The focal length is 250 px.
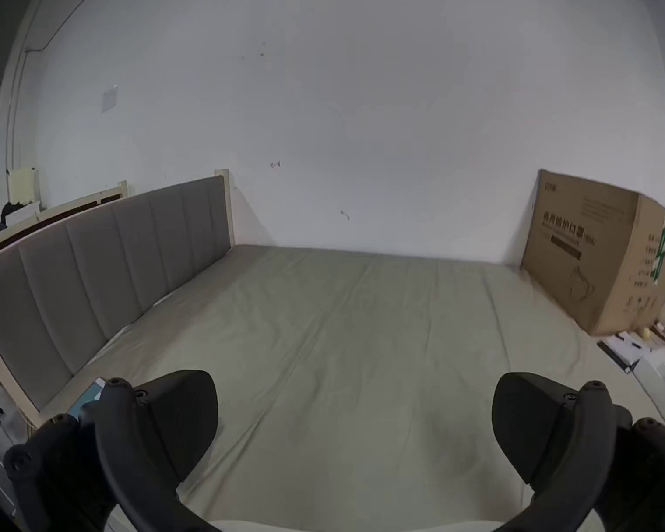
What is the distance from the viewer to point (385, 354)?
55.2cm

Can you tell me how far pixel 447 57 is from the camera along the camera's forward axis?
2.342 feet

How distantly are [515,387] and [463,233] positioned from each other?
111.9cm

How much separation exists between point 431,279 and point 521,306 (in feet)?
1.17

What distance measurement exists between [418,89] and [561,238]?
0.86m

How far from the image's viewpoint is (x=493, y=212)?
37.87 inches

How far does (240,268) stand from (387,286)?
58.3 centimetres

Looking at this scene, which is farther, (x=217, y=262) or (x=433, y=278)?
(x=217, y=262)

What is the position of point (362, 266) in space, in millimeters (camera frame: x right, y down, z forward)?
(120, 2, 1000)

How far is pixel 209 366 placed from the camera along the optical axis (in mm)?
501

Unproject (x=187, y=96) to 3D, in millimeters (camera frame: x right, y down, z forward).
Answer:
(-791, -866, 966)

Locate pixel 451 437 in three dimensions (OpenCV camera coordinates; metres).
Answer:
(0.201, 0.309, 0.340)

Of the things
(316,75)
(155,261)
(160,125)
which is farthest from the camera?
(160,125)

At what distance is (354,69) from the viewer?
0.82 metres

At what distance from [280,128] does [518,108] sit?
3.545 feet

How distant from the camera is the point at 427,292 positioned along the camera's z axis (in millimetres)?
806

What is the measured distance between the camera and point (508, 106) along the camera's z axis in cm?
74.2

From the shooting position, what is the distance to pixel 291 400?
0.44m

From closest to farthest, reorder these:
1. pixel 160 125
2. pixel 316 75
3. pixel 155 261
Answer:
pixel 155 261, pixel 316 75, pixel 160 125

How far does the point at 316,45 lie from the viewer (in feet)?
2.61

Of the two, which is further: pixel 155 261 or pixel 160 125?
pixel 160 125

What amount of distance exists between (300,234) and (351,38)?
36.74 inches

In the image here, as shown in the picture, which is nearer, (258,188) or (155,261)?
(155,261)
